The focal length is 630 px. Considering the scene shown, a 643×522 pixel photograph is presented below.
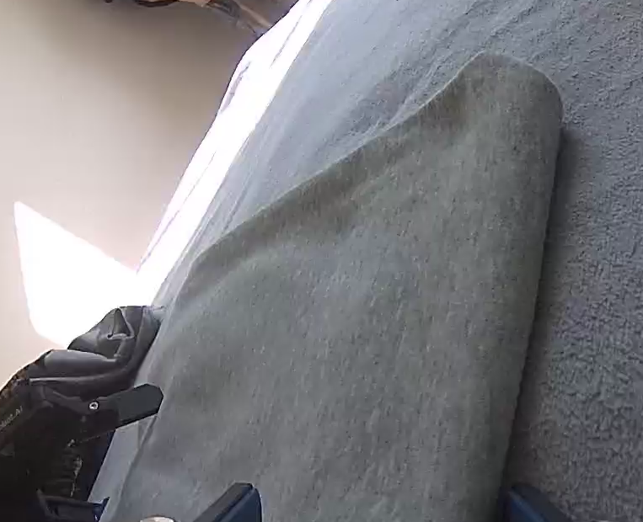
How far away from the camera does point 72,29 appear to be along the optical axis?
230.3 centimetres

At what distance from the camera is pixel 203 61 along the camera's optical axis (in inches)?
103.45

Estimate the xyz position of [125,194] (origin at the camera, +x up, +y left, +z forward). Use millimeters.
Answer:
(254, 709, 2196)

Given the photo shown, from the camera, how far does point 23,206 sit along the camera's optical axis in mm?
1925

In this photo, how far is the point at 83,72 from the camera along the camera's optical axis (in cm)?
226.6

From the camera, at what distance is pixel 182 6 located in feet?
8.807

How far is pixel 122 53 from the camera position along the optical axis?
2409 millimetres

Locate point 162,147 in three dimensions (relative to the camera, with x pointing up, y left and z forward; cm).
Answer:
(44.8, 61.9, 236.2)

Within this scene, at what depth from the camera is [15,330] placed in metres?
1.751

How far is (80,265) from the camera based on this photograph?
1.981 m

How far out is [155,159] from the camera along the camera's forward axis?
2322 millimetres

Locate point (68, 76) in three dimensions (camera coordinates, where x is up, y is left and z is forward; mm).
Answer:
(735, 982, 2226)
